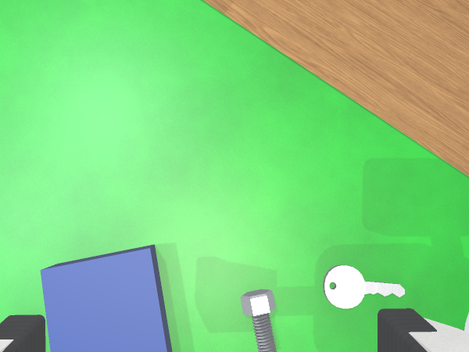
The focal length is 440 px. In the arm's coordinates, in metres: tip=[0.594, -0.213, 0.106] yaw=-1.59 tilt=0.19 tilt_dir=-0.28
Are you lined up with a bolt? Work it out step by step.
Bolt: at (260, 316)
Where the gripper would land: (201, 278)
Gap right in the image ≈ 0.031 m
Gap up in the image ≈ -0.018 m
Image right, in the arm's axes = (cos(yaw), sin(yaw)) = (cos(-1.59), sin(-1.59)) = (-0.019, -1.000)
Image up, in the arm's axes = (-sin(yaw), cos(yaw)) = (1.000, -0.019)
Move = gap right × image right + gap up × image up = 0.031 × (-0.019, -1.000) + (-0.018) × (1.000, -0.019) = (-0.019, -0.031) m
New position = tip + move = (0.594, -0.213) + (-0.019, -0.031) = (0.575, -0.244) m
Length of the move = √((-0.019)² + (-0.031)²) = 0.036 m
Lined up (within 0.02 m)? 0.036 ≥ 0.02, so no
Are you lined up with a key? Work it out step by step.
Key: at (353, 287)
Where the gripper would land: (201, 278)
Gap right in the image ≈ 0.085 m
Gap up in the image ≈ -0.006 m
Image right, in the arm's axes = (cos(yaw), sin(yaw)) = (cos(-1.59), sin(-1.59)) = (-0.019, -1.000)
Image up, in the arm's axes = (-sin(yaw), cos(yaw)) = (1.000, -0.019)
Move = gap right × image right + gap up × image up = 0.085 × (-0.019, -1.000) + (-0.006) × (1.000, -0.019) = (-0.008, -0.085) m
New position = tip + move = (0.594, -0.213) + (-0.008, -0.085) = (0.586, -0.298) m
Length of the move = √((-0.008)² + (-0.085)²) = 0.085 m
Lined up (within 0.02 m)? 0.085 ≥ 0.02, so no
